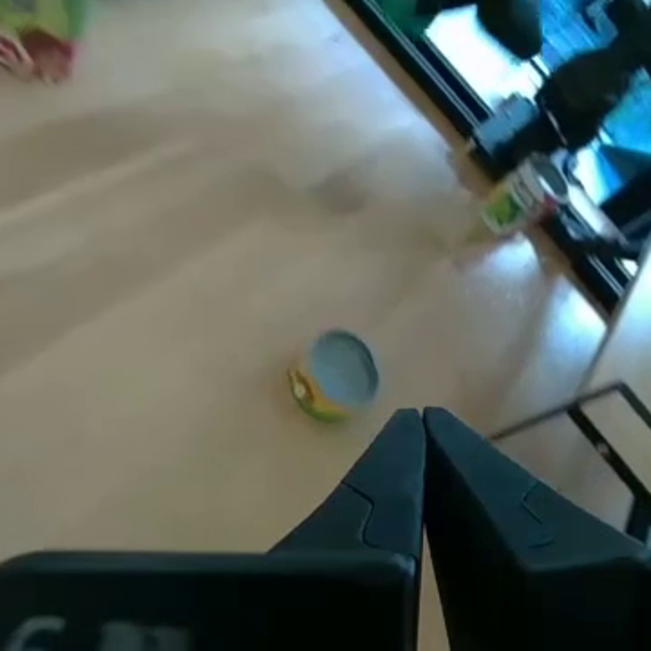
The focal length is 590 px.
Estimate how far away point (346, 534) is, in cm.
6.1
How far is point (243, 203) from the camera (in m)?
0.504
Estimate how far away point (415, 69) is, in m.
0.755
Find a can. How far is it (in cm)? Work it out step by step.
Position in the image: (331, 373)
Edges: (304, 410), (368, 347)
Span in the image = √((368 - 304)² + (410 - 347)²) = 90 px
True span ≈ 7.2 cm
Distance from the camera = focal length · true span / span in the image = 590 · 7.2 / 90 = 47.2 cm
